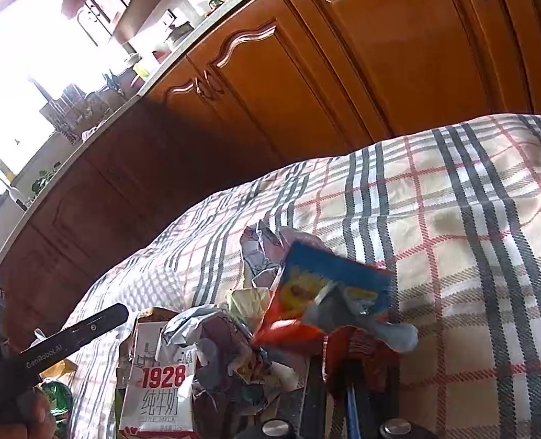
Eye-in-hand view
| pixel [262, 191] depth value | 0.524 m |
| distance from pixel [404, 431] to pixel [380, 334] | 0.048 m |
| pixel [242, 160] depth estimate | 1.288 m |
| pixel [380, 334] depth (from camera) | 0.109 m |
